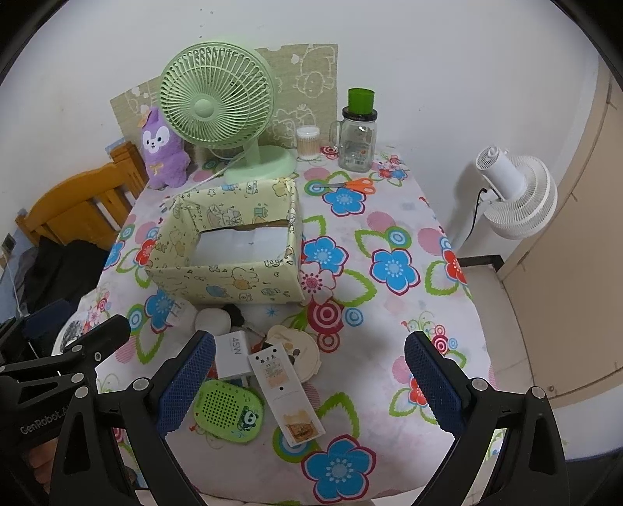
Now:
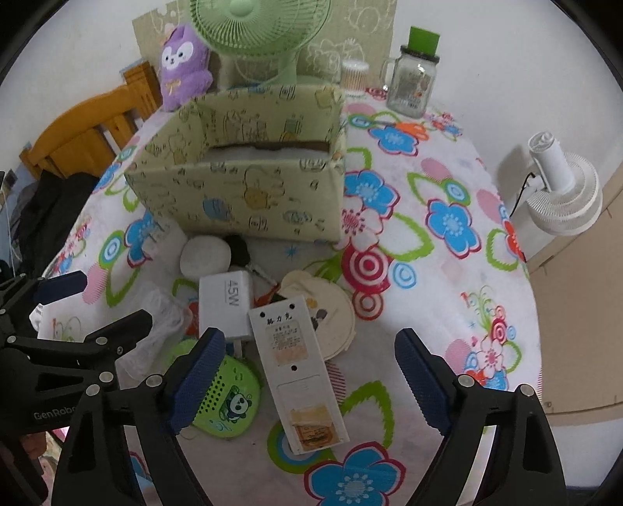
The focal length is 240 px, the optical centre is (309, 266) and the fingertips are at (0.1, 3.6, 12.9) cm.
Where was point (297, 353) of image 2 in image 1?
[282, 378]
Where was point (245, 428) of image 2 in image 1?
[256, 433]
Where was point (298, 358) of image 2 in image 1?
[283, 382]
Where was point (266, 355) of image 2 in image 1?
[263, 382]
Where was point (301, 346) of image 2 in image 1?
[284, 374]
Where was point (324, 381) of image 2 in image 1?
[302, 394]
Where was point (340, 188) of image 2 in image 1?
[294, 272]
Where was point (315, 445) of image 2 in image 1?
[303, 437]
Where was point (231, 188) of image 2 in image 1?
[224, 280]
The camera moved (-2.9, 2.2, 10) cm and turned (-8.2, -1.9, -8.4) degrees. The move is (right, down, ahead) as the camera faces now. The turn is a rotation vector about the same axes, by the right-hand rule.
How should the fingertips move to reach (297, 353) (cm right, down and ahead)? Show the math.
Match in image 1: (282, 378)
Lens distortion: too large to triangulate
Estimated depth ≈ 16.3 cm
Right of the camera ≈ -0.9 cm
Down from the camera ≈ 6.2 cm
Offset = (right, down, depth) - fingertips = (-0.9, 6.2, 16.3) - (0.1, 3.6, 12.9) = (-1.0, 2.6, 3.4) cm
Is that point where the fingertips would close? no
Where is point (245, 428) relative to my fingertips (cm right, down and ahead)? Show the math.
Match in image 1: (256, 433)
Lens distortion: too large to triangulate
Estimated depth ≈ 15.5 cm
Right of the camera ≈ -5.1 cm
Down from the camera ≈ 12.9 cm
Offset = (right, down, depth) - fingertips = (-5.1, 12.9, 15.5) - (0.1, 3.6, 12.9) = (-5.2, 9.3, 2.6) cm
Is that point where the fingertips would close? no
